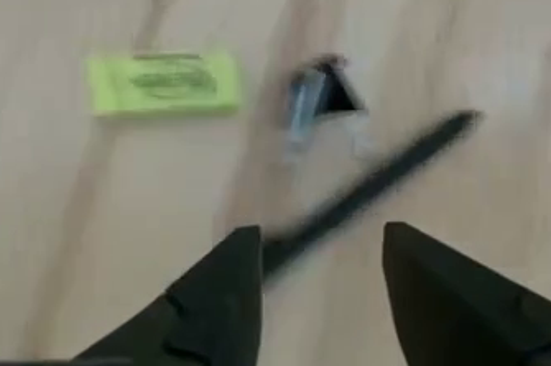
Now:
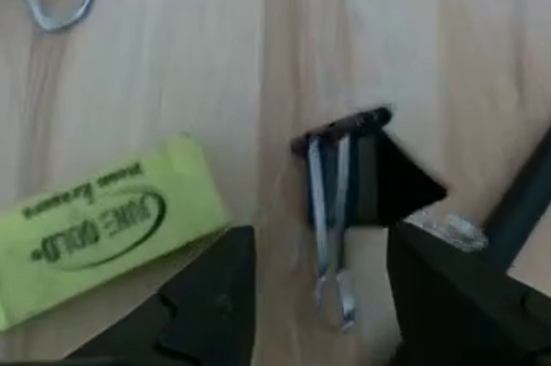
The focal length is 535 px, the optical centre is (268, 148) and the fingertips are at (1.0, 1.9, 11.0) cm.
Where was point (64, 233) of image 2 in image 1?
[155, 75]
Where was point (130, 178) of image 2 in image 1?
[196, 61]
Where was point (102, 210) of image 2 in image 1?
[177, 71]
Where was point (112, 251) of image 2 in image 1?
[177, 94]
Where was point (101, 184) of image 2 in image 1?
[179, 58]
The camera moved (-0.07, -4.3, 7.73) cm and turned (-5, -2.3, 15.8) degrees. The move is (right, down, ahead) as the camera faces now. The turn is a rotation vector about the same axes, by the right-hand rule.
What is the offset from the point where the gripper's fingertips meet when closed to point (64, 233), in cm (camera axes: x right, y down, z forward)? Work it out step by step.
Match in image 1: (155, 75)
Lens distortion: small
With the camera's turn undone = (155, 75) rotated by (5, 2.3, -15.8) degrees = (154, 59)
Parallax in y = 59 - 233 = -174 px
Pixels from centre = 59 - 148 = -89 px
Depth = (focal length · move down - pixels from centre · move ahead) / parallax = (535 · (-4.3) - (-89) · 7.73) / (-174) = (-2300.5 - (-687.97)) / (-174) = -1612.53 / (-174) = 9.3 cm
Right of the camera = (x - centre x) · depth / focal length = (64 - 268) · 9.3 / 535 = -3.5 cm
Down from the camera = (y - centre y) · depth / focal length = (233 - 148) · 9.3 / 535 = 1.5 cm
Offset = (right, down, depth) - fingertips = (-3.5, 1.5, 9.3) - (1.0, 1.9, 11.0) = (-4.5, -0.4, -1.7) cm
Between the fingers? maybe
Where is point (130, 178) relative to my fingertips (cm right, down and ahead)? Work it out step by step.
Match in image 1: (196, 61)
Lens distortion: small
With the camera's turn undone = (196, 61) rotated by (5, 2.3, -15.8) degrees = (189, 34)
Parallax in y = 34 - 178 = -144 px
Pixels from centre = 34 - 148 = -114 px
Depth = (focal length · move down - pixels from centre · move ahead) / parallax = (535 · (-4.3) - (-114) · 7.73) / (-144) = (-2300.5 - (-881.22)) / (-144) = -1419.28 / (-144) = 9.9 cm
Right of the camera = (x - centre x) · depth / focal length = (130 - 268) · 9.9 / 535 = -2.6 cm
Down from the camera = (y - centre y) · depth / focal length = (178 - 148) · 9.9 / 535 = 0.6 cm
Offset = (right, down, depth) - fingertips = (-2.6, 0.6, 9.9) - (1.0, 1.9, 11.0) = (-3.6, -1.3, -1.1) cm
Between the fingers? maybe
